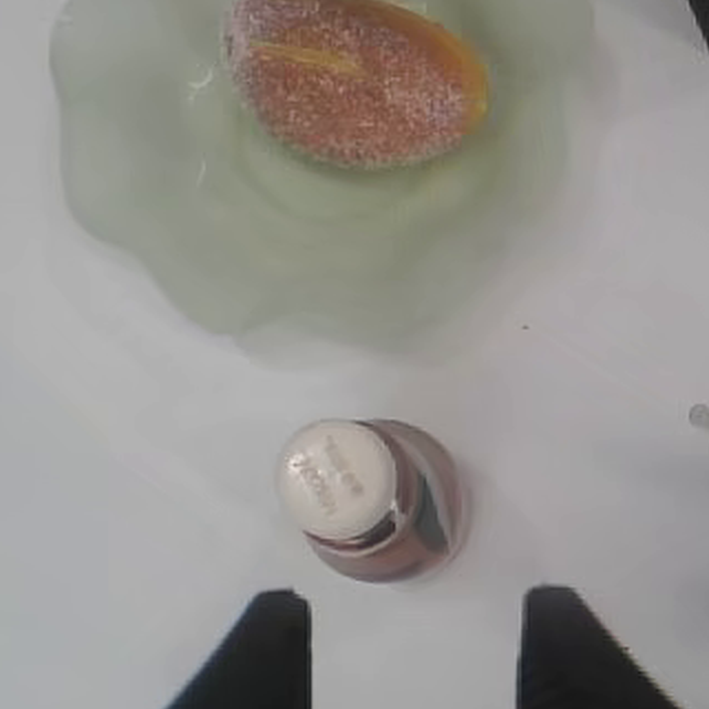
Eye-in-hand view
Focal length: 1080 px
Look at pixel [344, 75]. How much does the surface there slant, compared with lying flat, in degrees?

31°

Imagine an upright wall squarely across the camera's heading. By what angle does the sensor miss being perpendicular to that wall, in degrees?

15°

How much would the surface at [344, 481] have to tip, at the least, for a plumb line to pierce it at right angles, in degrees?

6°

